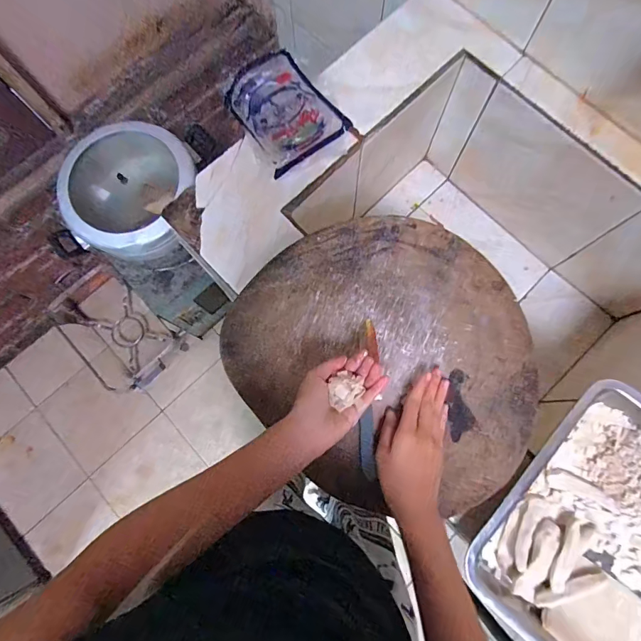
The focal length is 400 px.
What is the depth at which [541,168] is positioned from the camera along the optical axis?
2.368 ft

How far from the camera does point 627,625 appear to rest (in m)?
0.462

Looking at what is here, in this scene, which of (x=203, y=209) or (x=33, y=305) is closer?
(x=203, y=209)

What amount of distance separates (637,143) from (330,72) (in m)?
0.478

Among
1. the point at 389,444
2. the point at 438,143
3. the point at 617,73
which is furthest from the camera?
the point at 438,143

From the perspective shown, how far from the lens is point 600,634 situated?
455 mm

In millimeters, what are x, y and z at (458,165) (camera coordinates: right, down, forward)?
(301, -339, 872)

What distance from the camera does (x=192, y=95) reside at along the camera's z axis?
1148 mm

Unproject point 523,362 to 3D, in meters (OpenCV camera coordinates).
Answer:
(0.245, 0.050, 0.481)

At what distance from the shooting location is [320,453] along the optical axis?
384 millimetres

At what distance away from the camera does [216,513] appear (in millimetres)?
348

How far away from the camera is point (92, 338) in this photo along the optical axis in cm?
136.3

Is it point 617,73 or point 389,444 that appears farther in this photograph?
point 617,73

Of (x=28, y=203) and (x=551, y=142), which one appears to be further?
(x=28, y=203)

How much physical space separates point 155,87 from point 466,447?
119.4cm

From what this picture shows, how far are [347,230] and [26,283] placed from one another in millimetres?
1129

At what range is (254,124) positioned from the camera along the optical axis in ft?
1.886

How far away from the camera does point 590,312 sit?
2.714 feet

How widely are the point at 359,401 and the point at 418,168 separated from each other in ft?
2.306

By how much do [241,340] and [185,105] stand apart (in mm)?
976

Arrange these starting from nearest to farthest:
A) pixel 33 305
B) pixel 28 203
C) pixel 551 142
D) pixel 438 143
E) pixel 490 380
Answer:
pixel 490 380 → pixel 551 142 → pixel 438 143 → pixel 28 203 → pixel 33 305

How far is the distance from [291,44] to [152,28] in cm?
36.5

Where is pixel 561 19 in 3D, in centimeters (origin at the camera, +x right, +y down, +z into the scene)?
(35.3, -44.1, 58.4)
